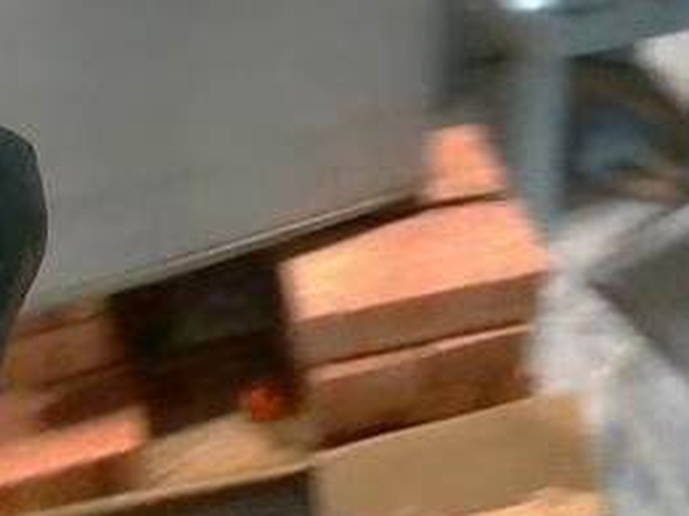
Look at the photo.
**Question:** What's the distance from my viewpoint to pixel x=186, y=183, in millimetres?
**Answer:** 791 mm

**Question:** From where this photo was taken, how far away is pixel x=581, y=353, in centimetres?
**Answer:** 100.3 cm

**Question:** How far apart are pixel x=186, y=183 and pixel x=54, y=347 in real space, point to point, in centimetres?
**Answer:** 18.9 cm

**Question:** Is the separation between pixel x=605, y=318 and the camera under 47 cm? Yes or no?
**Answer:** No

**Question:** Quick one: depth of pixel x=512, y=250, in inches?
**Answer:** 33.5 in

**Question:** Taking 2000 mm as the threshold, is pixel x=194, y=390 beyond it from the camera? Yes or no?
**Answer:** No

